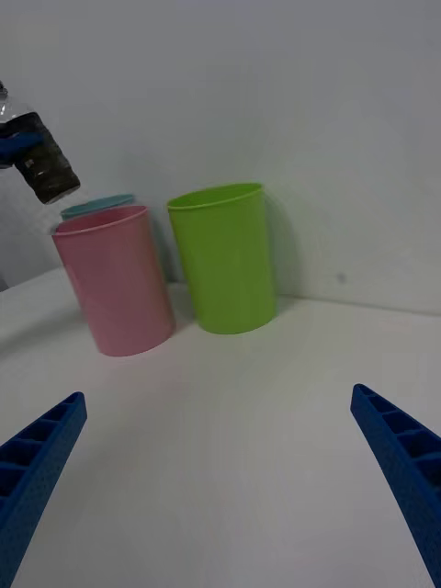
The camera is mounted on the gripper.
**depth of pixel (249, 210)
[m] Return JSON.**
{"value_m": 0.505}

**depth of the pink bin at (115, 280)
[m] Return JSON.**
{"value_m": 0.544}

**depth of the lime green bin at (225, 257)
[m] Return JSON.**
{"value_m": 0.529}

**depth of pixel (122, 263)
[m] Return JSON.**
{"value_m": 0.538}

